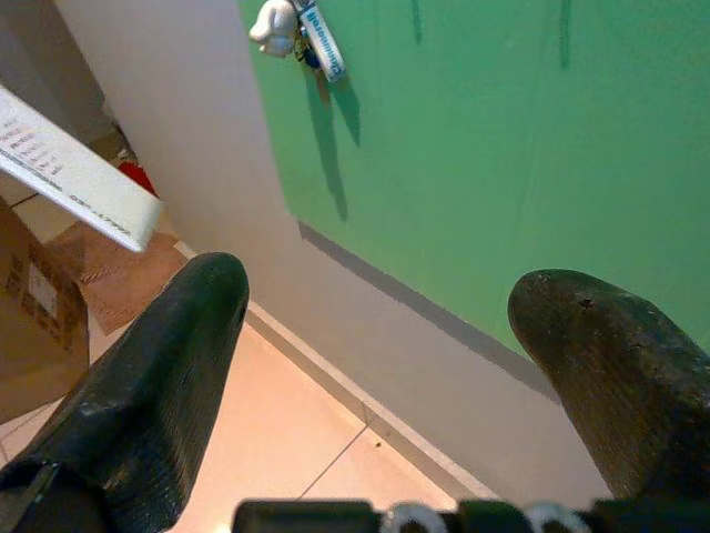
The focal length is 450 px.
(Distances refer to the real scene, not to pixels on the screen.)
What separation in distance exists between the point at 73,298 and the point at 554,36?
47.38 inches

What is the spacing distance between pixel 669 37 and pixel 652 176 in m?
0.06

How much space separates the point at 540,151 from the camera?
257 mm

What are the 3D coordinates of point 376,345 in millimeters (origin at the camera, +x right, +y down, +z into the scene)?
(36, 119, 630)

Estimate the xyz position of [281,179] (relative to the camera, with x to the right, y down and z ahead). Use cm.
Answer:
(-8.0, -9.4, 51.4)

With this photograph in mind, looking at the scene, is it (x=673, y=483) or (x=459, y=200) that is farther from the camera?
(x=459, y=200)

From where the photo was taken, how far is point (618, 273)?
26.5cm

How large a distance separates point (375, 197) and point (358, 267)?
132mm

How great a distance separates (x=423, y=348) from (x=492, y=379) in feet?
0.31

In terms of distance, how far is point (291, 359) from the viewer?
0.94m

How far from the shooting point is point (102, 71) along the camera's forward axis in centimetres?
80.3

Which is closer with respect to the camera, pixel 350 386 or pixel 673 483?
pixel 673 483

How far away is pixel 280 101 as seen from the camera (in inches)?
16.68

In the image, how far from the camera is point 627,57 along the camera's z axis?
0.20 m

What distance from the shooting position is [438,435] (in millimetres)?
671

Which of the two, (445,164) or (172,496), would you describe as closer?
(172,496)

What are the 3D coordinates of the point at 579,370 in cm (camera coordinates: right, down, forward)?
(4.1, 2.0, 7.9)

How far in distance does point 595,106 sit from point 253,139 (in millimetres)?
385

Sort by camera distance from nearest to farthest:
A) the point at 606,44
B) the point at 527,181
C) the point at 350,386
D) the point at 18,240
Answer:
the point at 606,44
the point at 527,181
the point at 350,386
the point at 18,240

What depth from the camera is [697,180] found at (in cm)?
20.8

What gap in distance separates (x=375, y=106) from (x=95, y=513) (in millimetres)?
320

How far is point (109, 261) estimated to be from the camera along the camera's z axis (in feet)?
4.05

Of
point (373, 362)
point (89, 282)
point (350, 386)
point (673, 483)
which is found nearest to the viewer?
point (673, 483)
